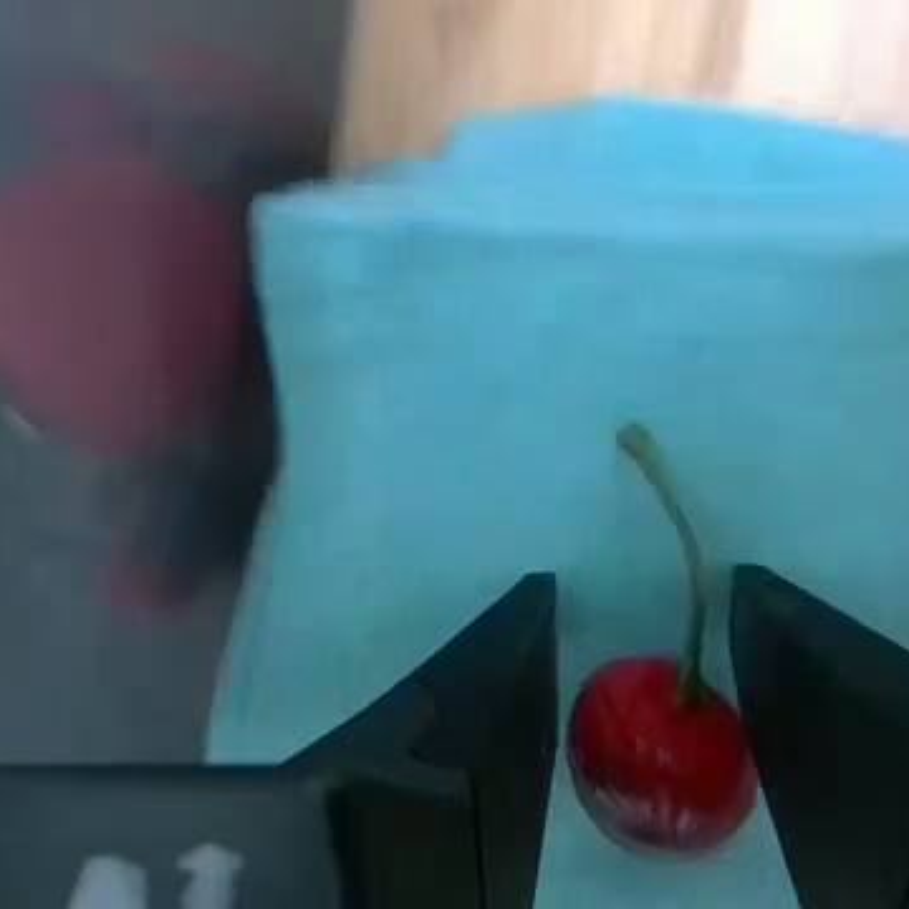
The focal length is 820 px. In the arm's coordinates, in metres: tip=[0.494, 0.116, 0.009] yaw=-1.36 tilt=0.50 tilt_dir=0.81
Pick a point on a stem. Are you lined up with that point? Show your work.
Stem: pixel (680, 546)
Going straight down, the gripper lands at: (639, 605)
Error right in the picture ≈ 0.007 m
Error up in the picture ≈ 0.009 m
Picture right, in the arm's axes = (cos(yaw), sin(yaw)) = (cos(-1.36), sin(-1.36)) = (0.209, -0.978)
Picture up, in the arm's axes = (-sin(yaw), cos(yaw)) = (0.978, 0.209)
Move = error right × picture right + error up × picture up = 0.007 × (0.209, -0.978) + 0.009 × (0.978, 0.209) = (0.010, -0.005) m
New position = tip + move = (0.494, 0.116) + (0.010, -0.005) = (0.504, 0.111) m
Distance to move = √(0.010² + (-0.005)²) = 0.011 m
Lined up (within 0.02 m)? 0.011 < 0.02, so yes
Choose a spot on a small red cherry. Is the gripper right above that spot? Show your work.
Small red cherry: pixel (662, 743)
Going straight down, the gripper lands at: (639, 605)
Error right in the picture ≈ 0.006 m
Error up in the picture ≈ -0.015 m
Picture right, in the arm's axes = (cos(yaw), sin(yaw)) = (cos(-1.36), sin(-1.36)) = (0.209, -0.978)
Picture up, in the arm's axes = (-sin(yaw), cos(yaw)) = (0.978, 0.209)
Move = error right × picture right + error up × picture up = 0.006 × (0.209, -0.978) + (-0.015) × (0.978, 0.209) = (-0.013, -0.009) m
New position = tip + move = (0.494, 0.116) + (-0.013, -0.009) = (0.481, 0.107) m
Distance to move = √((-0.013)² + (-0.009)²) = 0.016 m
Lined up (within 0.02 m)? 0.016 < 0.02, so yes
